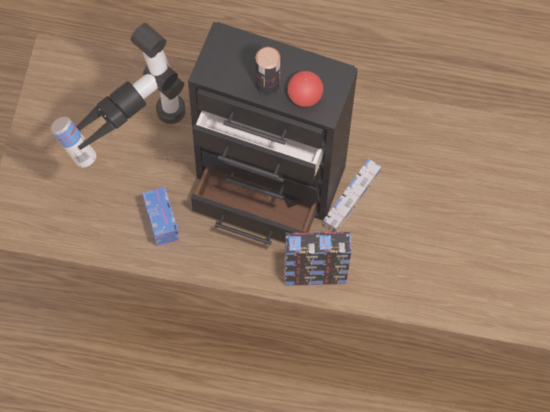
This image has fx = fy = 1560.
Operator: Camera distance of the spot at pixel (177, 43) in feet? A rough figure will do. Tell me briefly.
Robot: 17 feet.
Operator: Please tell me the depth of the can at (267, 70) as seen from the camera. (Unit: feet) A rough figure will do. Tell me briefly.
Robot: Somewhere near 11 feet.
Operator: Which is farther out, the spot at pixel (88, 350) or the box at (351, 196)? Tell me briefly.
Robot: It's the spot at pixel (88, 350).
Operator: So is the spot at pixel (149, 390) further from the camera than 8 feet, would you say? Yes or no?
Robot: Yes
Operator: Compare the depth of the spot at pixel (526, 396) and the spot at pixel (371, 179); which is closer to the camera? Tell me briefly.
Robot: It's the spot at pixel (371, 179).
Operator: What's the distance from my viewpoint to the spot at pixel (351, 196) in feet? A rough figure will do. Tell me briefly.
Robot: About 13 feet from the camera.
Operator: How far back from the lens is the spot at pixel (264, 173) in feet? A rough figure will do. Tell me briefly.
Robot: Somewhere near 12 feet.
